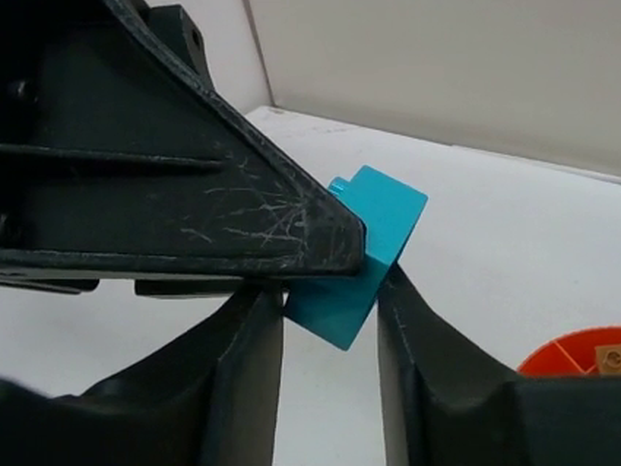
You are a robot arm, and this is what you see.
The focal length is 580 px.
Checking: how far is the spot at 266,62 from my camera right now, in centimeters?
~99.8 cm
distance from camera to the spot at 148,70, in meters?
~0.131 m
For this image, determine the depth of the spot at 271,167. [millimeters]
~123 mm
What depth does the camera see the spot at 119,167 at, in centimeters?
~12.5 cm
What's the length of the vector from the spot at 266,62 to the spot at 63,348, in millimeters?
~583 mm
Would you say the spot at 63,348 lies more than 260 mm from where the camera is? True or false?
true
